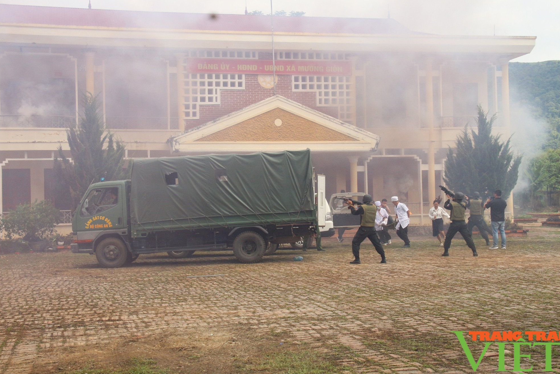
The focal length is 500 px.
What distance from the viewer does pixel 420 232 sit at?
20985mm

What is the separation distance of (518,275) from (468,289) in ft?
6.43

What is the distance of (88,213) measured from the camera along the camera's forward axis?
12627 millimetres

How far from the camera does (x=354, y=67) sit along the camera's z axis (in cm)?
2315

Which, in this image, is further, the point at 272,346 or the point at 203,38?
the point at 203,38

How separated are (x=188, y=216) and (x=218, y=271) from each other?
188cm

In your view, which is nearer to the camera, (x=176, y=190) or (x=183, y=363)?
(x=183, y=363)

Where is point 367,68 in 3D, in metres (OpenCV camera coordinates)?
(4.14, -5.62, 23.70)

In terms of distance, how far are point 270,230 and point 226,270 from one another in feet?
5.86

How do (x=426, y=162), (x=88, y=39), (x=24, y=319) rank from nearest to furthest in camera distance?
(x=24, y=319), (x=88, y=39), (x=426, y=162)

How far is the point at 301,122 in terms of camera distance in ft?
65.9

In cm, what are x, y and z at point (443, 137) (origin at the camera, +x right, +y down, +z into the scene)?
(760, -232, 2326)

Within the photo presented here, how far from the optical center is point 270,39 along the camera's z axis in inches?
870

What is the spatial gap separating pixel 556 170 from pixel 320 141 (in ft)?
98.7

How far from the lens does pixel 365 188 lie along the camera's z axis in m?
22.5

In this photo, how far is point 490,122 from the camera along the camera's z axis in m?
20.3

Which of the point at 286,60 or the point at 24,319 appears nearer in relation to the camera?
the point at 24,319

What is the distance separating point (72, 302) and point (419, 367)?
18.5ft

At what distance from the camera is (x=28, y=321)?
21.8 feet

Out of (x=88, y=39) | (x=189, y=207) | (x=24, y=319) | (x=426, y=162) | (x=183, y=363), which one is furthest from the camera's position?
(x=426, y=162)

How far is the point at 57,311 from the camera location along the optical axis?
717 centimetres

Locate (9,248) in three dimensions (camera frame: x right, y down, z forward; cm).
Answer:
(-932, 212, 1727)

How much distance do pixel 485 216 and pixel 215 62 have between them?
552 inches
